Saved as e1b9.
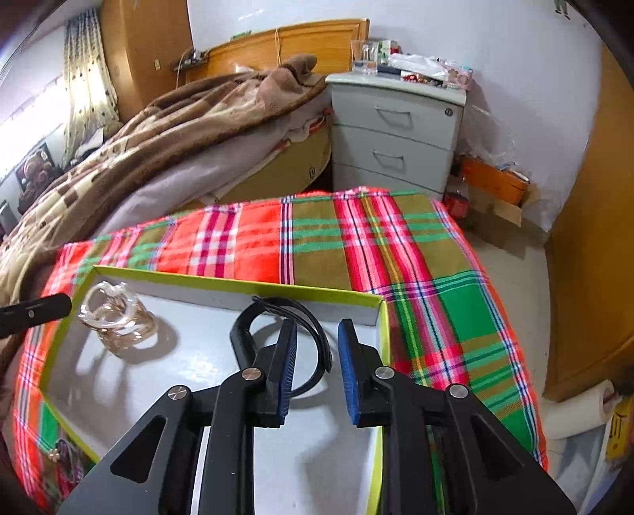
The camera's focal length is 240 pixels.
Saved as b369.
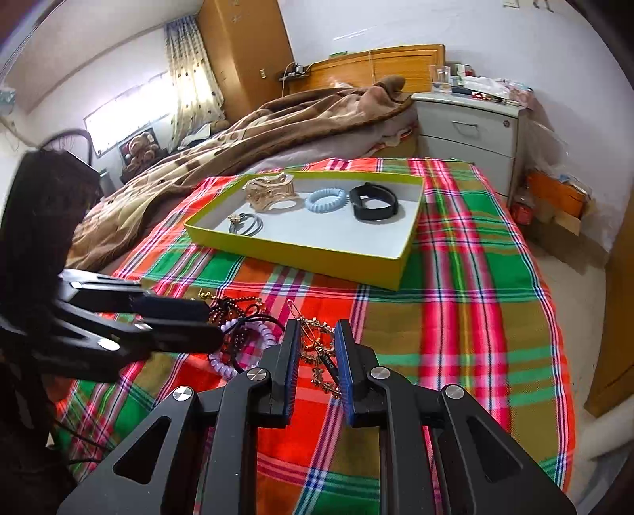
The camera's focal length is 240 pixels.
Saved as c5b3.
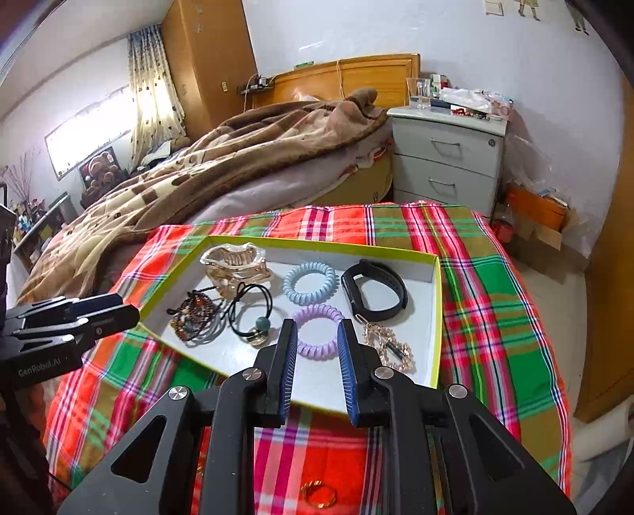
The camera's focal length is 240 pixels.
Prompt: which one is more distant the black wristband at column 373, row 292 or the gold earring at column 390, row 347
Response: The black wristband

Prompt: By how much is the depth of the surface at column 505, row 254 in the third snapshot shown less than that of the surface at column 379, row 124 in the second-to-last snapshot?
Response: 18.8 in

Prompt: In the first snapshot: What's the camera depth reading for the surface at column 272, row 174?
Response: 24.7 in

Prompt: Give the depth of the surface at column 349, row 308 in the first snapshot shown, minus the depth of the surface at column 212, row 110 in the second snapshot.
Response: -76.5 in

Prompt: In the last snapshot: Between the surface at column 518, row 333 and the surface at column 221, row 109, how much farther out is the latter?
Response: 56.1 in

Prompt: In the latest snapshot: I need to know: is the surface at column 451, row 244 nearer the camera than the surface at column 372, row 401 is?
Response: Nope

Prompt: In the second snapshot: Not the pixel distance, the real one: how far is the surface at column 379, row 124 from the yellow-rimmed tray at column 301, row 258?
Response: 28.4 in

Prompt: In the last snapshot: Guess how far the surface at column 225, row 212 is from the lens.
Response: 21.4 in

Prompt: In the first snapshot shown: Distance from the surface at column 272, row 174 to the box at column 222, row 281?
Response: 21.4 in

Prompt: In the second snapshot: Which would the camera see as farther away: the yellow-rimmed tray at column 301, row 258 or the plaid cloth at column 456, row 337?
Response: The yellow-rimmed tray

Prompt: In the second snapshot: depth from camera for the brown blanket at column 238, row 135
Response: 41.7 in

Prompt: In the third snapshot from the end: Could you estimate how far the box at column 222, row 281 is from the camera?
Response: 6.1 in

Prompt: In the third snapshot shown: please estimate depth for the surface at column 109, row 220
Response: 26.9 in

